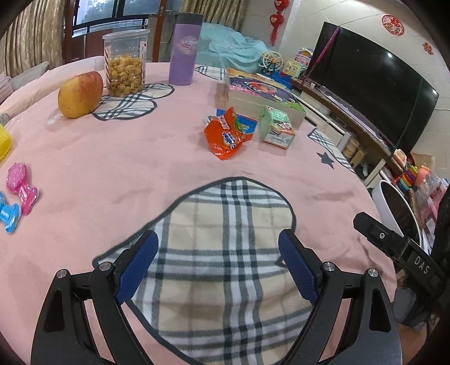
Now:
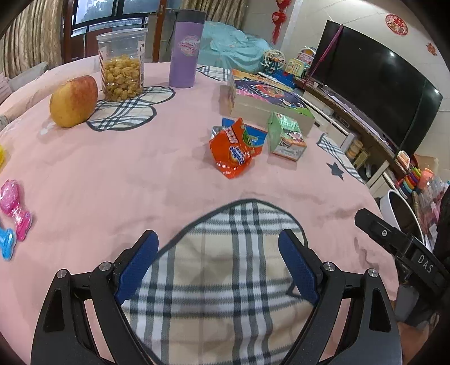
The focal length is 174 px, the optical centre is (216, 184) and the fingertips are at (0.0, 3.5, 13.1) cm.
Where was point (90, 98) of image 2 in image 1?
[96, 92]
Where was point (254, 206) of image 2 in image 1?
[244, 183]
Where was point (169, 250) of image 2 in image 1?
[164, 217]
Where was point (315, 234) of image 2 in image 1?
[303, 211]
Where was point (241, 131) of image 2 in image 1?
[232, 118]
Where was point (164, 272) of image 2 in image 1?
[159, 236]
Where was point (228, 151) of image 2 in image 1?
[221, 136]
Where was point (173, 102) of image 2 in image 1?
[173, 97]
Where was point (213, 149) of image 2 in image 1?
[207, 134]
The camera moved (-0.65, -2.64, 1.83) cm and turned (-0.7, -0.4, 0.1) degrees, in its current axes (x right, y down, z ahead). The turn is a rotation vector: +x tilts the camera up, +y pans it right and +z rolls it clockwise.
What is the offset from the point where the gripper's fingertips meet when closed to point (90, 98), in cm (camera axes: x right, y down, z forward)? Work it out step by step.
In image 1: (96, 92)
Lens distortion: too large to triangulate
Depth: about 19.4 cm
Right of the camera: about -19.8 cm
Down from the camera: about -13.5 cm
From the fingertips = (right, down, depth) - fingertips = (-19.8, -13.5, 19.4) - (0.0, 3.5, 13.1) = (-19.8, -17.0, 6.3) cm
Would closing now pinch that exact spot? no
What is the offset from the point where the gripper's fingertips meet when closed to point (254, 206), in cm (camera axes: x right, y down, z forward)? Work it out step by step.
In image 1: (244, 183)
Lens distortion: small
Without the rotation = (244, 183) rotated by (0.7, 0.4, -0.1) degrees = (245, 181)
Shift in y = 181 - 206 = -25 px
Pixels from centre = 181 - 184 = -3 px
Depth = (focal length * move down - pixels from centre * move ahead) / shift = (174 * (-2.64) - (-3) * 1.83) / (-25) = (-459.36 - (-5.49)) / (-25) = -453.87 / (-25) = 18.2 cm
Right of the camera = (x - centre x) * depth / focal length = (254 - 216) * 18.2 / 174 = 4.0 cm
Down from the camera = (y - centre y) * depth / focal length = (206 - 184) * 18.2 / 174 = 2.3 cm
From the fingertips = (right, down, depth) - fingertips = (4.0, 2.3, 18.2) - (0.0, 3.5, 13.1) = (4.0, -1.2, 5.1) cm
Would closing now pinch that exact spot? no
